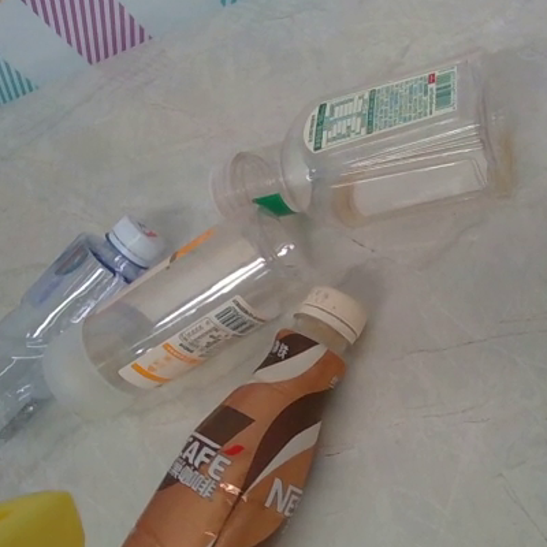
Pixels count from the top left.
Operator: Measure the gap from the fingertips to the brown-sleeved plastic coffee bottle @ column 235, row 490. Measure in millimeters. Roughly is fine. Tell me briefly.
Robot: Looks like 141 mm.
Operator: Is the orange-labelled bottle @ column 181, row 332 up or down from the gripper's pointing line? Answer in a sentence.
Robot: In the tool frame, the vertical direction toward the orange-labelled bottle @ column 181, row 332 is down.
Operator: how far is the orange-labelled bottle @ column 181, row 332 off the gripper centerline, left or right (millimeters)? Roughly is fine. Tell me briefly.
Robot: 83 mm left, roughly.
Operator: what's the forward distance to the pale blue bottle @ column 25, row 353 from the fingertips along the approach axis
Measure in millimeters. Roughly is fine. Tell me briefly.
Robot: Roughly 220 mm.
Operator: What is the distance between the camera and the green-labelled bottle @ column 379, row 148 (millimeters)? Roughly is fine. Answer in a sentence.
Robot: The camera is 245 mm from the green-labelled bottle @ column 379, row 148.
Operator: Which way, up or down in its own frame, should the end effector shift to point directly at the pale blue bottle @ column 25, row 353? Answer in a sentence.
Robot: In the gripper's own frame, the vertical direction toward the pale blue bottle @ column 25, row 353 is down.
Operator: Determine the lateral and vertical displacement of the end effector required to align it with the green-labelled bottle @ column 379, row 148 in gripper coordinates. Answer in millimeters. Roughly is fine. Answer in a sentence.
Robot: To center the green-labelled bottle @ column 379, row 148 on the tool axis, the gripper moves 16 mm right and 32 mm up.
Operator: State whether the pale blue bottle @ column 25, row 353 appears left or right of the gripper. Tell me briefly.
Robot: Confirmed: left.
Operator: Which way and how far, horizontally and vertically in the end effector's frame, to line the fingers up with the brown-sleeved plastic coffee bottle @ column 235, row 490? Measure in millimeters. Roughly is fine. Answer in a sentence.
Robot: The in-plane displacement from the gripper axis to the brown-sleeved plastic coffee bottle @ column 235, row 490 amounts to 44 mm left and 91 mm down.
